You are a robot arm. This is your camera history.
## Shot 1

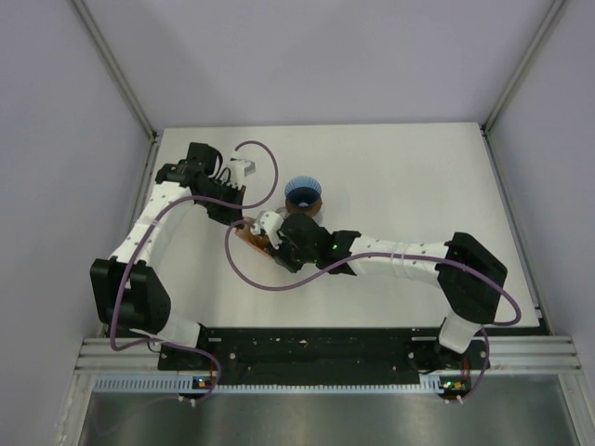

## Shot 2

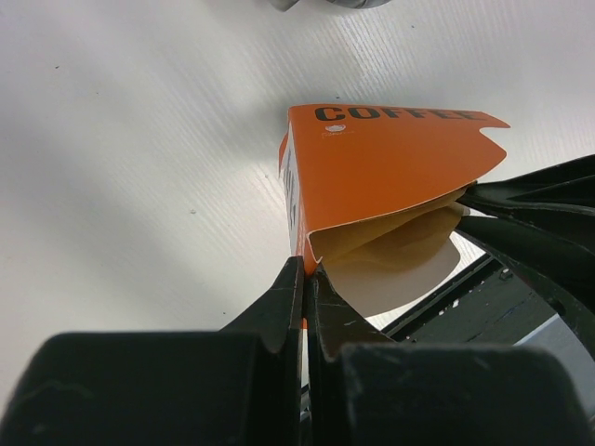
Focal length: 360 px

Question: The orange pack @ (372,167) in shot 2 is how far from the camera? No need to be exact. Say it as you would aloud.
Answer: Sixteen centimetres.

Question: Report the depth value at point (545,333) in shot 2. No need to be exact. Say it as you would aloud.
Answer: Forty-five centimetres.

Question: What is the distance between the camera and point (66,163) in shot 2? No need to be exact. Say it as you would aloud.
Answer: Twenty-four centimetres.

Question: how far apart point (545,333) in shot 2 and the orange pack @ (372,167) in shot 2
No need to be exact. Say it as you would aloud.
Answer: Forty-three centimetres.

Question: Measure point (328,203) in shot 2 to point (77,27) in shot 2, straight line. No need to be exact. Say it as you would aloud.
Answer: Twenty centimetres.

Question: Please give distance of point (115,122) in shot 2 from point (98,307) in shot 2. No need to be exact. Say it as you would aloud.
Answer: Fifteen centimetres.

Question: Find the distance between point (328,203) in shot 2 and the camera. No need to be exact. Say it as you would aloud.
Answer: Thirteen centimetres.

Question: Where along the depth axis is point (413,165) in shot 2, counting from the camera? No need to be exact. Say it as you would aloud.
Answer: Sixteen centimetres.

